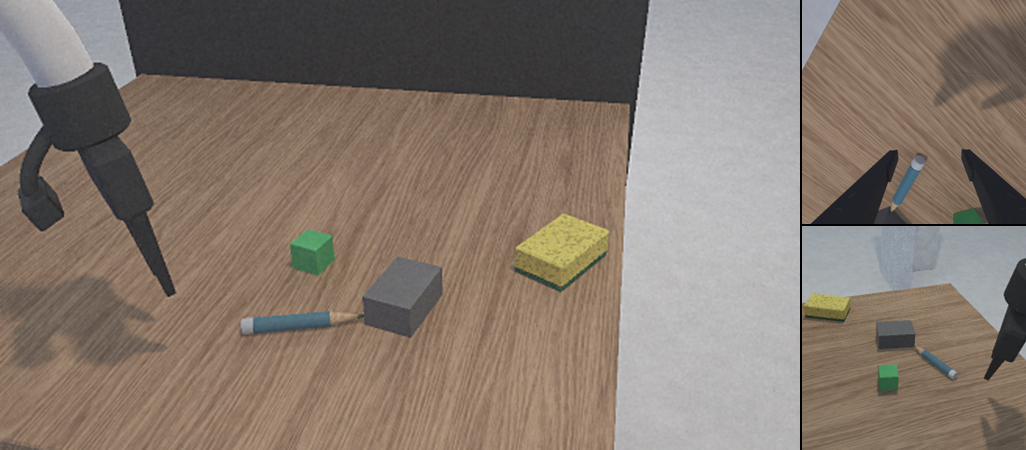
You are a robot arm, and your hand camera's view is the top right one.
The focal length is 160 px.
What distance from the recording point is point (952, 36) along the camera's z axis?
142mm

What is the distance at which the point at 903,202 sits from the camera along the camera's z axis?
247 mm

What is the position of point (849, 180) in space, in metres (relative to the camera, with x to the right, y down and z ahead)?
(-0.100, 0.108, 0.252)

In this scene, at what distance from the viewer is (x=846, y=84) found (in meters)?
0.187

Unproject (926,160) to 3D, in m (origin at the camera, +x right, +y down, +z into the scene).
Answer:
(0.016, 0.064, 0.205)

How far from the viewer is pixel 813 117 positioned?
0.217 meters

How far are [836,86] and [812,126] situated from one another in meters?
0.076

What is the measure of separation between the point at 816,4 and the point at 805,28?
14.1cm

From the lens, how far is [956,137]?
18.2 cm

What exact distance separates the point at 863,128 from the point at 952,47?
5.64 inches

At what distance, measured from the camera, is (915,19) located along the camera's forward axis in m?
0.144

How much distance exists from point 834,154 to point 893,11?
20.3 cm

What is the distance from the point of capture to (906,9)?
143 millimetres

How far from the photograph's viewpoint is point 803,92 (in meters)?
0.205

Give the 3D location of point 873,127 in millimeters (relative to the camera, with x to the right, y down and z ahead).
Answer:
(-51, 20, 203)

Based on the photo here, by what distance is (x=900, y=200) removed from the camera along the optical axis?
224 millimetres
